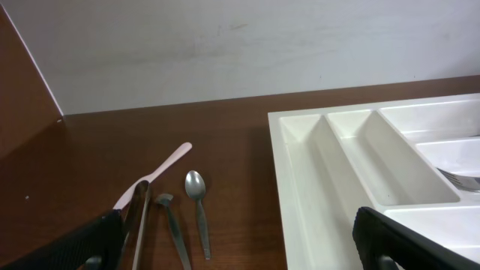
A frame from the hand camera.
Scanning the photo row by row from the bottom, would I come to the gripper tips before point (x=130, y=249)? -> No.
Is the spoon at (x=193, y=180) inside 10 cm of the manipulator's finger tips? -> No
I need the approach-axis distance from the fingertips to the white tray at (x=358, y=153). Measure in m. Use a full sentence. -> The white tray at (x=358, y=153) lies ahead of the gripper tips, along the gripper axis, by 0.260 m.
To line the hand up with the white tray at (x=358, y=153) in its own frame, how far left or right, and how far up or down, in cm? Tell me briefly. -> Move 18.5 cm to the right and 12.1 cm down.
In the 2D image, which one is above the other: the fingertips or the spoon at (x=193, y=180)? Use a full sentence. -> In the 2D image, the spoon at (x=193, y=180) is above the fingertips.
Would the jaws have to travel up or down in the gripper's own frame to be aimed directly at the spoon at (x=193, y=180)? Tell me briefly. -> It's down in the gripper's frame.
